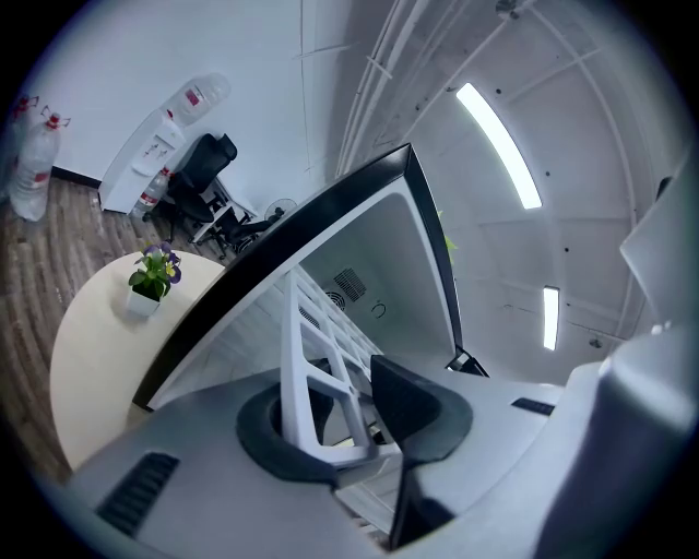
What's the depth to point 448,209? A rough figure will do. Answer: Around 9 ft
what depth is point 474,292 at
A rough figure will do. Answer: Around 12 ft
I need to know if point 226,229 is closer than 10 ft to the camera. Yes or no? Answer: Yes
